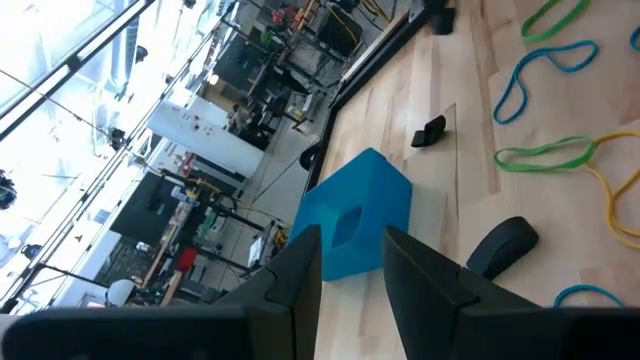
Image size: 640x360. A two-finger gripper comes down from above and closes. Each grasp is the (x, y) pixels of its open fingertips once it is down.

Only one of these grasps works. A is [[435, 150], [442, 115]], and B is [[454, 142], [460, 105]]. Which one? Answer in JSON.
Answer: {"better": "A", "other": "misses"}

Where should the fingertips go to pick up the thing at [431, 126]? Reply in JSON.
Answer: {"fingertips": [[407, 146], [460, 119]]}

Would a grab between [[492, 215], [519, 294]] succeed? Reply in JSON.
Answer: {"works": true}

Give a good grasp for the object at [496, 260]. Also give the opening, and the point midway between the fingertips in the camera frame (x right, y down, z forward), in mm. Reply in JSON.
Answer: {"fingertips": [[470, 277], [545, 217]], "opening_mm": 70, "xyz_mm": [136, 49, 238]}

